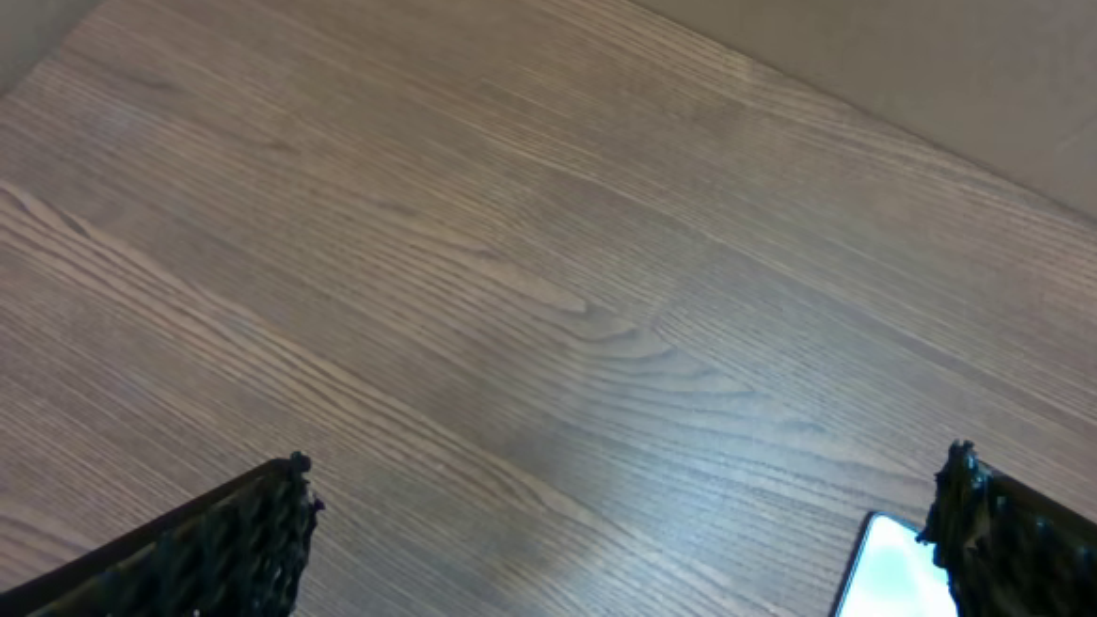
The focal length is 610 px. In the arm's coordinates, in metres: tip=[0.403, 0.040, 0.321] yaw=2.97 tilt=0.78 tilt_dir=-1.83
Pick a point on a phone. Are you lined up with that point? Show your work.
Phone: at (896, 587)
Spot straight below the gripper: (557, 484)
Gap right in the picture ≈ 0.221 m
Gap up in the picture ≈ -0.062 m
Picture right, in the arm's axes = (cos(yaw), sin(yaw)) = (cos(2.97), sin(2.97)) = (-0.985, 0.171)
Picture up, in the arm's axes = (-sin(yaw), cos(yaw)) = (-0.171, -0.985)
Move = gap right · picture right + gap up · picture up = 0.221 · (-0.985, 0.171) + (-0.062) · (-0.171, -0.985) = (-0.207, 0.099) m
Target = tip + move = (0.403, 0.040) + (-0.207, 0.099) = (0.196, 0.139) m
Distance to move = √((-0.207)² + 0.099²) = 0.229 m
Lined up (within 0.02 m)? 0.229 ≥ 0.02, so no
